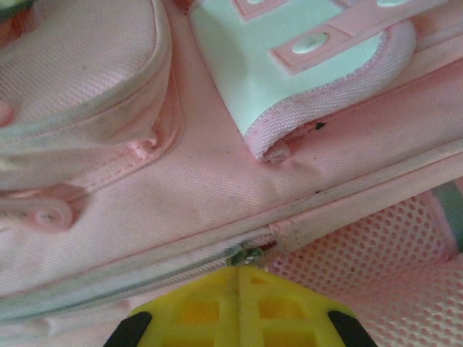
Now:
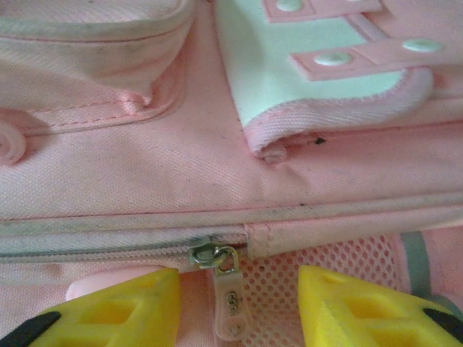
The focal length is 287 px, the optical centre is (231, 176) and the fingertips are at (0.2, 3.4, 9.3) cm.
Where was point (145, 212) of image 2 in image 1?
[179, 239]
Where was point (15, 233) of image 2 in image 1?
[84, 283]
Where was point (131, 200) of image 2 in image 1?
[165, 231]
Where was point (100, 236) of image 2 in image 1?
[149, 268]
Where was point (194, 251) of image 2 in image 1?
[231, 261]
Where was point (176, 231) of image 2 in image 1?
[210, 247]
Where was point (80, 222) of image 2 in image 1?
[130, 261]
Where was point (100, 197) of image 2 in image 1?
[139, 236]
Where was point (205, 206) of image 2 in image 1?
[229, 218]
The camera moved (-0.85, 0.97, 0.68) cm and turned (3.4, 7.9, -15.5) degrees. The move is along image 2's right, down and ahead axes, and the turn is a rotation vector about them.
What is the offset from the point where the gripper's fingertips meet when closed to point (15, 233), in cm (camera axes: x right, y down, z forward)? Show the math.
Match in image 1: (84, 283)
Lens distortion: small
With the camera's turn undone = (84, 283) rotated by (-3.4, -7.9, 15.5) degrees = (-3, 259)
Shift in y = 259 - 233 = 26 px
Pixels from centre = 259 - 176 = 83 px
Depth = (focal length * move down - pixels from centre * move ahead) / shift = (287 * 0.97 - 83 * 0.68) / 26 = (278.39 - 56.44) / 26 = 221.95 / 26 = 8.5 cm
Right of the camera = (x - centre x) * depth / focal length = (15 - 231) * 8.5 / 287 = -6.4 cm
Down from the camera = (y - centre y) * depth / focal length = (233 - 176) * 8.5 / 287 = 1.7 cm
Offset = (right, down, depth) - fingertips = (-6.4, 1.7, 8.5) - (0.2, 3.4, 9.3) = (-6.6, -1.7, -0.8) cm
Between the fingers? no
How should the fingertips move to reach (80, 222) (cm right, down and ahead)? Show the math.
Match in image 1: (130, 261)
Lens distortion: small
With the camera's turn undone = (130, 261) rotated by (-3.4, -7.9, 15.5) degrees = (57, 248)
Shift in y = 248 - 222 = 26 px
Pixels from centre = 248 - 176 = 72 px
Depth = (focal length * move down - pixels from centre * move ahead) / shift = (287 * 0.97 - 72 * 0.68) / 26 = (278.39 - 48.96) / 26 = 229.43 / 26 = 8.8 cm
Right of the camera = (x - centre x) * depth / focal length = (80 - 231) * 8.8 / 287 = -4.6 cm
Down from the camera = (y - centre y) * depth / focal length = (222 - 176) * 8.8 / 287 = 1.4 cm
Offset = (right, down, depth) - fingertips = (-4.6, 1.4, 8.8) - (0.2, 3.4, 9.3) = (-4.8, -2.0, -0.5) cm
Between the fingers? no
